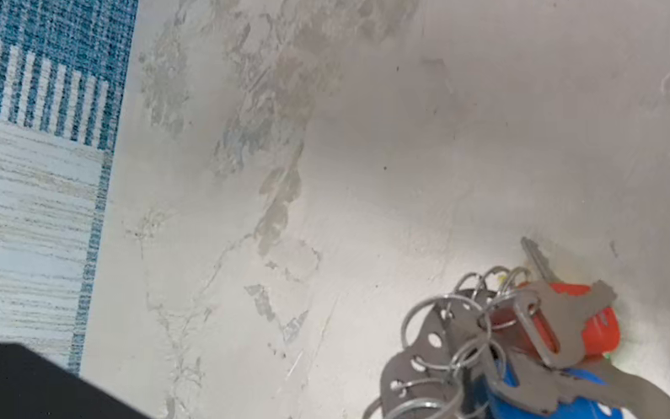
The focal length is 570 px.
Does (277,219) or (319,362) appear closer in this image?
(319,362)

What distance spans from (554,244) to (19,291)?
2.001 ft

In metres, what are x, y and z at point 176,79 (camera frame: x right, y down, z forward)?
(-0.127, -0.097, 0.549)

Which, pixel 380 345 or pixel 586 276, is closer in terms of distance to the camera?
pixel 586 276

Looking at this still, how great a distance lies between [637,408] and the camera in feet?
0.561

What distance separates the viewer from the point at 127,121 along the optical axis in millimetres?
629

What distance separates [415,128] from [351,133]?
51 millimetres

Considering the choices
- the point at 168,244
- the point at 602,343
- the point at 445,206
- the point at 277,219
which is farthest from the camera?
the point at 168,244

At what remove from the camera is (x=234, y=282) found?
0.409 meters

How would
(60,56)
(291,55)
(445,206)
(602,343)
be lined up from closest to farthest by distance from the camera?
(602,343), (445,206), (291,55), (60,56)

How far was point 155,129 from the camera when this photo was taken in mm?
566

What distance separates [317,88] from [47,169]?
1.368 ft

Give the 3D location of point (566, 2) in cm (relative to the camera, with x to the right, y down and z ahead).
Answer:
(9.6, -7.8, 23.7)

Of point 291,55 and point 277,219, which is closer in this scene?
point 277,219

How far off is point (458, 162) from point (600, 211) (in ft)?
0.256

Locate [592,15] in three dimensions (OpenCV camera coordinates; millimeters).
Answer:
(102, -71, 225)

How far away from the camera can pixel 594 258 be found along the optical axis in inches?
7.89

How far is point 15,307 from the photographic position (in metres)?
0.661

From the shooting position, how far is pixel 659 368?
0.171 m

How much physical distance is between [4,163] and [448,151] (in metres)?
0.535

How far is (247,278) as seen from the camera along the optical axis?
398mm

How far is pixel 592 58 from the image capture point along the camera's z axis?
0.723ft

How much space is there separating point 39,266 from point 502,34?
577 mm
